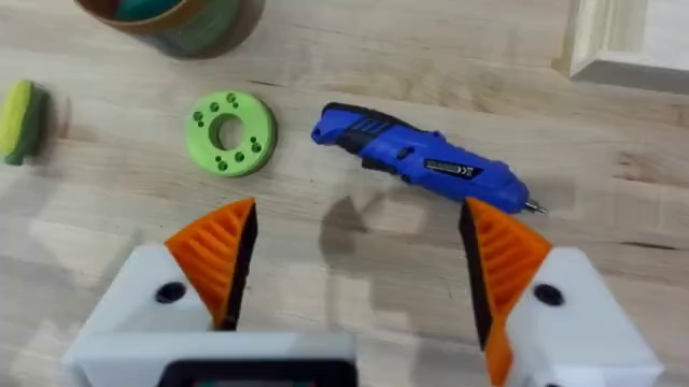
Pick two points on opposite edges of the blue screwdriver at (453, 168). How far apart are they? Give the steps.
Actual size ≈ 18.2 cm
Edge pixels: (320, 120), (528, 196)
Size in pixels = √((528 - 320)² + (196 - 120)²) = 221 px
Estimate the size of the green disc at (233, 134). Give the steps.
Actual size ≈ 9.0 cm
Edge pixels: (186, 134), (276, 134)
Size in pixels = 276 - 186 = 90 px
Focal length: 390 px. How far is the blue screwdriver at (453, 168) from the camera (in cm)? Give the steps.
Distance from the camera = focal length × actual size / size in pixels = 390 × 18.2 / 221 = 32.1 cm
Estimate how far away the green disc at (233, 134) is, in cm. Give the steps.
Distance from the camera = focal length × actual size / size in pixels = 390 × 9.0 / 90 = 39.0 cm
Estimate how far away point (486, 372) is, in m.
0.375
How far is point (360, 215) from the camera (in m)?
0.393
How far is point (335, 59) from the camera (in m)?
0.405
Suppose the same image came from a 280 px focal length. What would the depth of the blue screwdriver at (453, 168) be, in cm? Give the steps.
Distance from the camera = focal length × actual size / size in pixels = 280 × 18.2 / 221 = 23.1 cm
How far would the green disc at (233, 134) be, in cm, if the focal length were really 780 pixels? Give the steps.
Distance from the camera = focal length × actual size / size in pixels = 780 × 9.0 / 90 = 78.0 cm
